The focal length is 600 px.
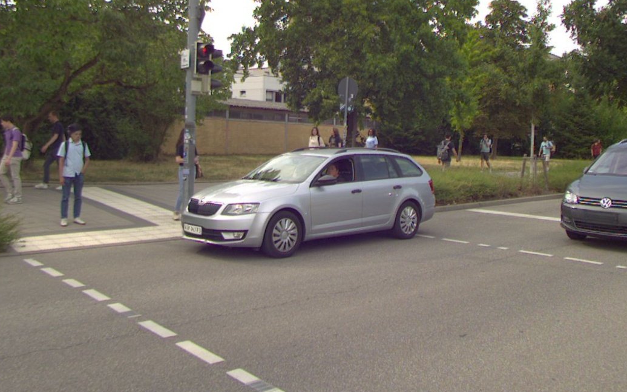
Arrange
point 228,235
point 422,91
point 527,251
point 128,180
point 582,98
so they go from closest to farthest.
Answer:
1. point 228,235
2. point 527,251
3. point 128,180
4. point 422,91
5. point 582,98

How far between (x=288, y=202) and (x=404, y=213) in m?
2.53

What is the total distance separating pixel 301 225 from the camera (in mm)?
8334

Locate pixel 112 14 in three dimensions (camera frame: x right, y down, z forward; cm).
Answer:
(-418, -361, 1216)

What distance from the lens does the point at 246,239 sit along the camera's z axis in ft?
26.3

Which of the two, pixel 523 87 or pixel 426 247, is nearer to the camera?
pixel 426 247

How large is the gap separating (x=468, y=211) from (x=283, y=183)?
22.2 ft

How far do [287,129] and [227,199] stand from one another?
30817 mm

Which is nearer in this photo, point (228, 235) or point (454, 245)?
point (228, 235)

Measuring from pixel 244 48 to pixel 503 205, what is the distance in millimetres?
18618

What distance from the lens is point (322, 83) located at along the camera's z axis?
25.4m

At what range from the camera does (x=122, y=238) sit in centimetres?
924

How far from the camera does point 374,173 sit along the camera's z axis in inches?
402

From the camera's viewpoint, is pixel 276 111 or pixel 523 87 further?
pixel 276 111

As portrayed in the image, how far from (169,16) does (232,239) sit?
23.2ft

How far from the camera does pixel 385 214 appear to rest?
9.53 meters

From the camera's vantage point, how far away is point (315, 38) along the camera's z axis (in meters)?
26.2

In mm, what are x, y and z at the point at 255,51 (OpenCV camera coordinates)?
(-3039, -7239, 30663)

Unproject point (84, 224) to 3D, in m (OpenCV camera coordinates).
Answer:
(-3.86, 0.46, 10.10)

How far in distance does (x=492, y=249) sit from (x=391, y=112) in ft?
59.5

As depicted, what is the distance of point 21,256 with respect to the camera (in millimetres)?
7881

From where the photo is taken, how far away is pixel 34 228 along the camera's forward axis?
9601mm

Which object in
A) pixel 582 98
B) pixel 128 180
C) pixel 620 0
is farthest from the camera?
pixel 620 0
